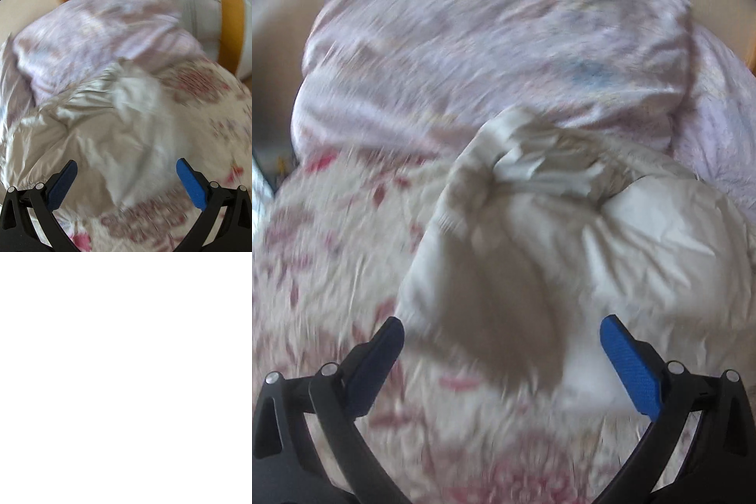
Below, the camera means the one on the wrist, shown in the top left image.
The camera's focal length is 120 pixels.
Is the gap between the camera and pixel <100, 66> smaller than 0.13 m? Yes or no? No
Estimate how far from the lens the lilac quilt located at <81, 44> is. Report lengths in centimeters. That's 21.1 cm.
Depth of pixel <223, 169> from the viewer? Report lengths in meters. Maybe 0.131 m.
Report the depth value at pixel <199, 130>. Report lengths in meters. Pixel <199, 130> sits about 0.177 m away.
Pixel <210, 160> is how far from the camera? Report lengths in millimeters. Looks like 145 mm.
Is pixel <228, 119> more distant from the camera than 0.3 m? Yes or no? No
